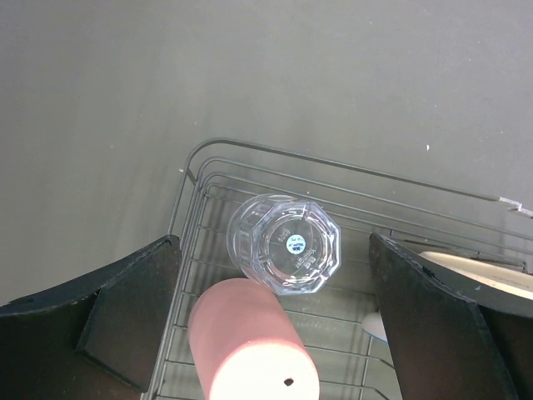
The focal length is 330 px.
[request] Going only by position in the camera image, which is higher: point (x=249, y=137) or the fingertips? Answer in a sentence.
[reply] Point (x=249, y=137) is higher in the camera image.
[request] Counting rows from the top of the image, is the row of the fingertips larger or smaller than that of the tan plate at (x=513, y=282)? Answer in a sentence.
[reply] The row number is smaller for the fingertips.
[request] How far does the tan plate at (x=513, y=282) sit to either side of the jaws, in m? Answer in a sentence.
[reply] To be in line with the tan plate at (x=513, y=282), the fingertips should slide 0.159 m to the right.
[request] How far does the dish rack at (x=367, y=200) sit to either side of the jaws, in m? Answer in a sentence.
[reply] To be in line with the dish rack at (x=367, y=200), the fingertips should slide 0.103 m to the right.
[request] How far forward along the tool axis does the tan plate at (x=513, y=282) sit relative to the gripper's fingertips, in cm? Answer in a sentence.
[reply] Only counting the approach direction, the tan plate at (x=513, y=282) is forward of the fingertip plane by 1.5 cm.
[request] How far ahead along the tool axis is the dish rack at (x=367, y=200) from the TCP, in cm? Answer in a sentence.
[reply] Along the gripper's pointing direction, the dish rack at (x=367, y=200) lies ahead of the fingertips by 14.8 cm.
